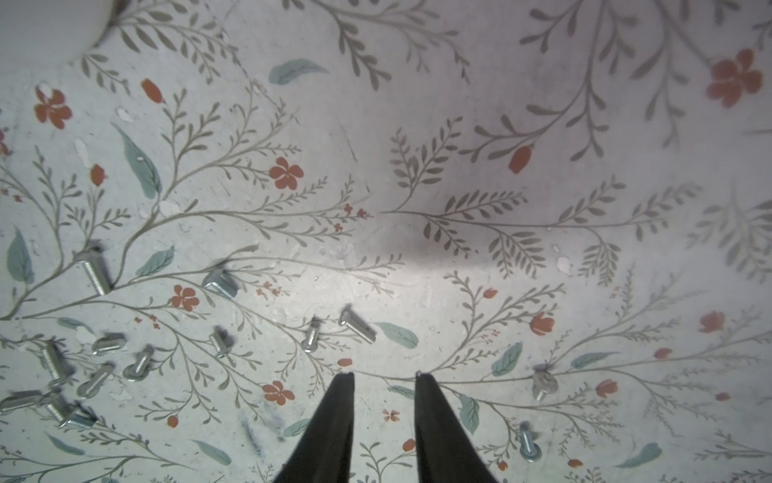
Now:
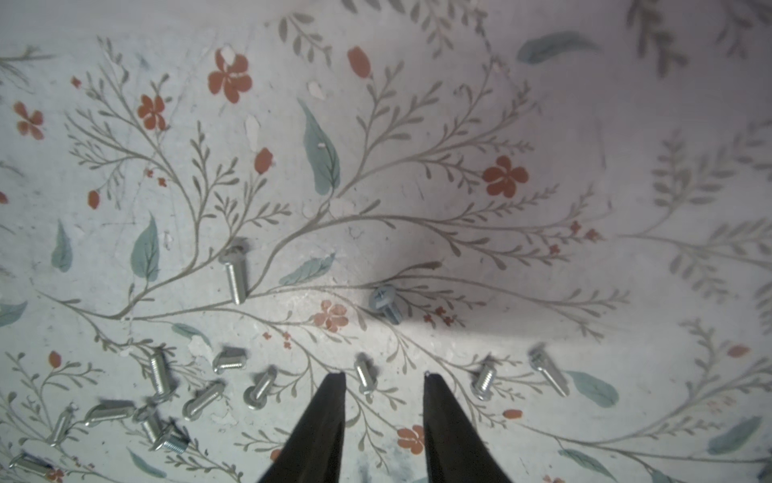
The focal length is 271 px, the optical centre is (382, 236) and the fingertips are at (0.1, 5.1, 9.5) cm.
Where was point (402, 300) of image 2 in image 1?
[236, 278]
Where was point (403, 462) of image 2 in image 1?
[273, 413]
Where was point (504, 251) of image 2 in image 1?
[302, 232]
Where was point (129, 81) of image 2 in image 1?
out of view
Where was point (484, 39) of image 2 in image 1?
[241, 67]
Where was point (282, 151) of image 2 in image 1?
[110, 166]
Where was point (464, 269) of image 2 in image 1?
[276, 249]
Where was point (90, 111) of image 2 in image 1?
out of view
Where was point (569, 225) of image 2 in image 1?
[344, 207]
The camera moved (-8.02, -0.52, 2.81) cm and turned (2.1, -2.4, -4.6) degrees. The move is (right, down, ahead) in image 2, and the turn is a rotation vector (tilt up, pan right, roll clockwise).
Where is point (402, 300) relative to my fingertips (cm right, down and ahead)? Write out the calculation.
Same point in image 1: (236, 278)
Lens distortion: small
Without the rotation = (236, 278) rotated by (-2.1, 2.4, 4.6) degrees = (246, 276)
Parallax in x = 246 − 402 = -156 px
Pixels from centre = 246 − 382 = -136 px
Depth = (focal length × move right − pixels from centre × move ahead) / parallax = (271 × (-8.02) − (-136) × 2.81) / (-156) = (-2173.42 − (-382.16)) / (-156) = -1791.26 / (-156) = 11.5 cm
Right of the camera ≈ 0.9 cm
Down from the camera ≈ 2.5 cm
Offset = (right, down, depth) − fingertips = (0.9, 2.5, 11.5) − (0.1, 5.1, 9.5) = (0.8, -2.6, 2.0) cm
Between the fingers? no
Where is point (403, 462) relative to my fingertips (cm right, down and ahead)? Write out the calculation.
Same point in image 1: (273, 413)
Lens distortion: small
Without the rotation = (273, 413) rotated by (-2.1, 2.4, 4.6) degrees = (269, 415)
Parallax in x = 269 − 403 = -134 px
Pixels from centre = 269 − 382 = -113 px
Depth = (focal length × move right − pixels from centre × move ahead) / parallax = (271 × (-8.02) − (-113) × 2.81) / (-134) = (-2173.42 − (-317.53)) / (-134) = -1855.89 / (-134) = 13.8 cm
Right of the camera ≈ 1.1 cm
Down from the camera ≈ 10.8 cm
Offset = (right, down, depth) − fingertips = (1.1, 10.8, 13.8) − (0.1, 5.1, 9.5) = (1.0, 5.7, 4.3) cm
Between the fingers? no
